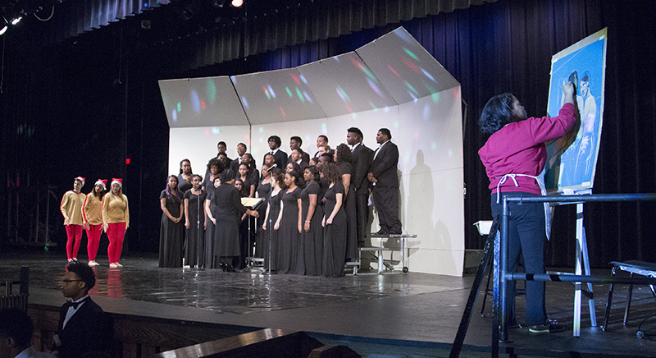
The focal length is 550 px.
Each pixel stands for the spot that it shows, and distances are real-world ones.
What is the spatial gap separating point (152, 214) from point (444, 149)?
786 centimetres

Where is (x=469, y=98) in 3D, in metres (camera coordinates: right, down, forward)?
(2.23, -1.27, 8.66)

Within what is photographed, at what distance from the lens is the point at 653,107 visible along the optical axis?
268 inches

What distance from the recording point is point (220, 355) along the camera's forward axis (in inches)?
90.5

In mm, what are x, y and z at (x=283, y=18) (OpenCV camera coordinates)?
(-806, -2891, 9906)

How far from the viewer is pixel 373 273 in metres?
7.46

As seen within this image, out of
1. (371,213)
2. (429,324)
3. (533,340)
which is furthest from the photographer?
(371,213)

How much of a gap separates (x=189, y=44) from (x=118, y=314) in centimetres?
875

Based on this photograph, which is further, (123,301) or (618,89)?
(618,89)

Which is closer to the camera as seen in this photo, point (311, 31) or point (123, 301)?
point (123, 301)

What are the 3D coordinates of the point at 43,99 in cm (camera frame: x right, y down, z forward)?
(-665, -185, 1283)

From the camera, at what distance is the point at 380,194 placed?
7.50m

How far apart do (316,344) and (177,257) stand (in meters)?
5.90

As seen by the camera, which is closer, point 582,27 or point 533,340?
point 533,340

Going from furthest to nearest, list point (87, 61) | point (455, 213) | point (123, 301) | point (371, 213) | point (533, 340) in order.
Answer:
point (87, 61) → point (371, 213) → point (455, 213) → point (123, 301) → point (533, 340)

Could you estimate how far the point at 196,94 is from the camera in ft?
31.2

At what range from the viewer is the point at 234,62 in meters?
11.6

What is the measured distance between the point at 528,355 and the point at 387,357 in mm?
670

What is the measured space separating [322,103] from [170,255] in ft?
10.8

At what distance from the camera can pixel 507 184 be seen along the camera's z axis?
307cm

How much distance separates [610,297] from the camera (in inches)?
126

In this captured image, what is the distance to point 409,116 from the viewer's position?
7637mm

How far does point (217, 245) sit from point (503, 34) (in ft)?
17.1
